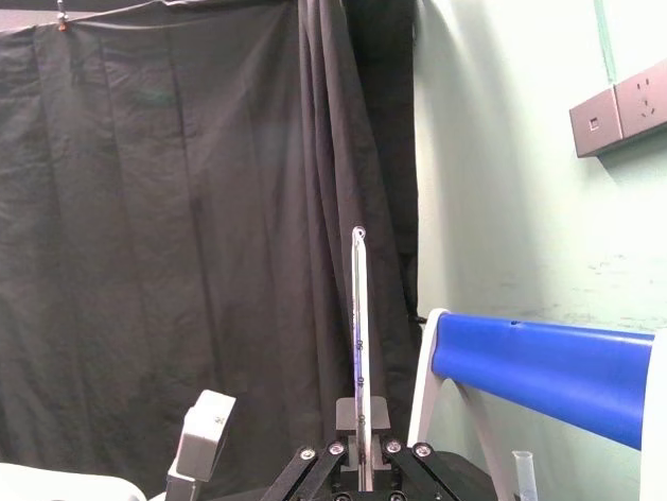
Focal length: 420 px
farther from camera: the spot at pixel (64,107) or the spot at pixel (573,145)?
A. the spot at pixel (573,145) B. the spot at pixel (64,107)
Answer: B.
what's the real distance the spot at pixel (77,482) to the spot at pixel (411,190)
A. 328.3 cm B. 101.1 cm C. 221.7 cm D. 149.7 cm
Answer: B.
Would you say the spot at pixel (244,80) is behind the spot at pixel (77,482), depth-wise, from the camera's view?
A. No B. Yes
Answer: B.
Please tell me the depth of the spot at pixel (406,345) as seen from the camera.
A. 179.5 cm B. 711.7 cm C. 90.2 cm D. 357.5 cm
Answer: C.
